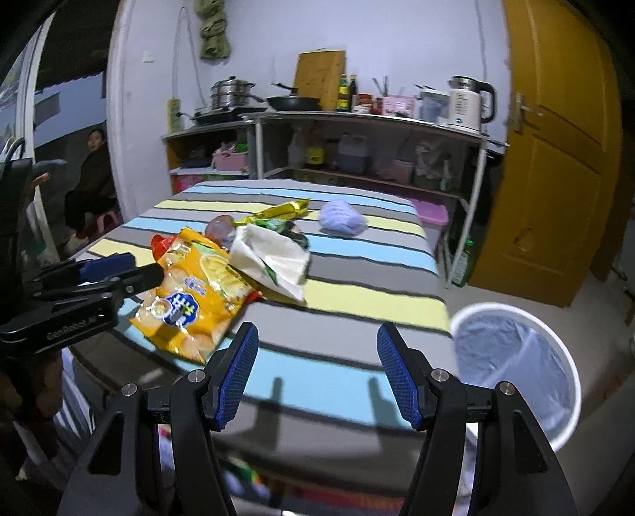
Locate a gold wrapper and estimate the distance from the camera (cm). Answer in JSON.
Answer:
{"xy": [277, 210], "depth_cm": 38.2}

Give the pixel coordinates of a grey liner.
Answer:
[516,365]

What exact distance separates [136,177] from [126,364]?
149.3 cm

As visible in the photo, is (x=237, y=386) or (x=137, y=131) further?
(x=137, y=131)

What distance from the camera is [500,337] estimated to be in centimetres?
30.1

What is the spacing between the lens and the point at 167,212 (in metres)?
0.450

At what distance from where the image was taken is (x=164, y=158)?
1244mm

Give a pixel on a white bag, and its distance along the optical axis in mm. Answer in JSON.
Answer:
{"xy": [273, 257], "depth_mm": 249}

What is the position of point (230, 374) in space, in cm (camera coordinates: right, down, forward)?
(-3.1, 3.9, 7.8)

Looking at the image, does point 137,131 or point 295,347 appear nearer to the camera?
point 295,347

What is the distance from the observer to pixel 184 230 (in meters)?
0.237

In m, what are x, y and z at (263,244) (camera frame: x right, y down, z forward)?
(-0.053, -0.022, 0.243)

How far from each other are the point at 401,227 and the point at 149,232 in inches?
17.77

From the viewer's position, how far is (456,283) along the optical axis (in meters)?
1.086

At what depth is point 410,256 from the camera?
0.318 meters

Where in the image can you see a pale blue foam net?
(341, 218)

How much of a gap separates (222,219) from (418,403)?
12.33 inches

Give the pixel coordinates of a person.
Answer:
[91,178]

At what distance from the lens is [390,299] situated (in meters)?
0.246

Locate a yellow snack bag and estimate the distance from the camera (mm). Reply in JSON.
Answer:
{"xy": [198, 293], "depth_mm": 209}

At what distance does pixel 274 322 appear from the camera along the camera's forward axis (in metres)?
0.216

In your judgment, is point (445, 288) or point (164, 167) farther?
point (164, 167)

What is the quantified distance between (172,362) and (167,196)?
1601 mm
